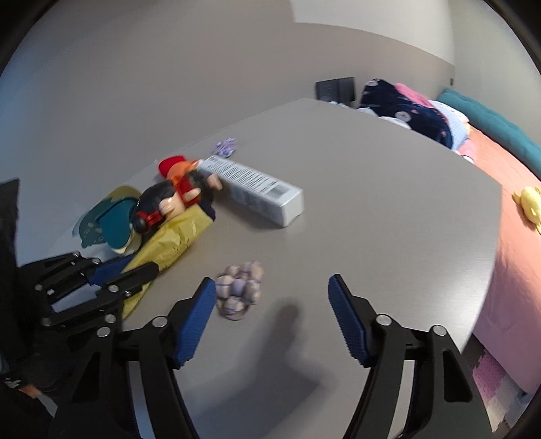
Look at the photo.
Prompt: Please estimate how far point (197, 386) lies from the wrapper near (176, 243). Round it. Write numbers in words.
Response: Eleven centimetres

Prompt: Please estimate how far point (260, 159) lies from point (248, 129). Round it. Write numbers in words.
Response: Thirteen centimetres

Prompt: Please estimate how far point (241, 71) lies from the small purple fabric flower near (238, 290). Round it. Write numbers in words.
Response: Forty-two centimetres

Prompt: Please estimate how far point (250, 339) lies from point (136, 217). Round it. Write numbers in words.
Response: Fifteen centimetres

Prompt: Which one is closer to the lens, the wrapper near (176, 243) or point (241, 71), in this image?
Response: The wrapper near (176, 243)

Prompt: Need depth of point (136, 217) from the camera. Round it. Write numbers in words.
Response: Seventeen centimetres

Prompt: Estimate how far from the lens the small purple fabric flower near (238, 290) is. Round it. Write numbers in words.
Response: Fourteen centimetres

Prompt: Of point (260, 159) and point (197, 386), which lies nearer to the camera?
Response: Point (197, 386)

